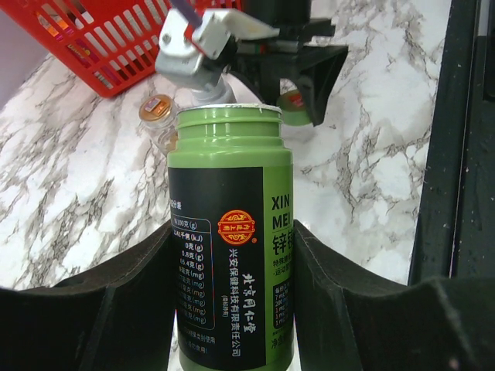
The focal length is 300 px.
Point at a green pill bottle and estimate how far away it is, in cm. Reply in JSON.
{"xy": [230, 161], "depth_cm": 10.0}
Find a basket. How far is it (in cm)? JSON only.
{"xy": [104, 39], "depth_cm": 41.5}
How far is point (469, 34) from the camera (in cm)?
39.7
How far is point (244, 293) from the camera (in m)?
0.10
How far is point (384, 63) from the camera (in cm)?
40.3
